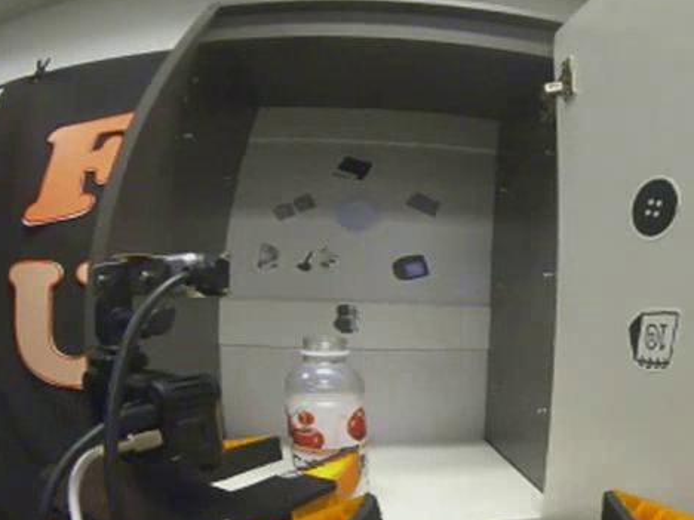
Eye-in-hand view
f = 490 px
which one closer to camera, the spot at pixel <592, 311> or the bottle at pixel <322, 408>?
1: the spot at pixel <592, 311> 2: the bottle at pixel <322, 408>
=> 1: the spot at pixel <592, 311>
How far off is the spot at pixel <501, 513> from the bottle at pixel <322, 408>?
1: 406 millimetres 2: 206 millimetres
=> 2: 206 millimetres
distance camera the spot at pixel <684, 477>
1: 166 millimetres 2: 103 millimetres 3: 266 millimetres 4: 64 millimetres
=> 1: 166 millimetres
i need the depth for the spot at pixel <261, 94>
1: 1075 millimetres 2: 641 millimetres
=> 2: 641 millimetres
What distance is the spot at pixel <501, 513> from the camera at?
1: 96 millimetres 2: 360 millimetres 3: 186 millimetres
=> 2: 360 millimetres
